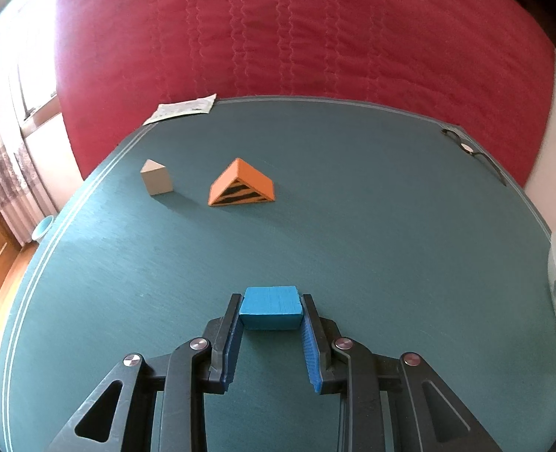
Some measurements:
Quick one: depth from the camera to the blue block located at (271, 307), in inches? 4.1
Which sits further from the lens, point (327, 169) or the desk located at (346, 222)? point (327, 169)
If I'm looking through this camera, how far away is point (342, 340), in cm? 7.8
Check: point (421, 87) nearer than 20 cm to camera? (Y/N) N
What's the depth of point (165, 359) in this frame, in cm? 6.8
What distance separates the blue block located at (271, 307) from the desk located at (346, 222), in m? 0.101
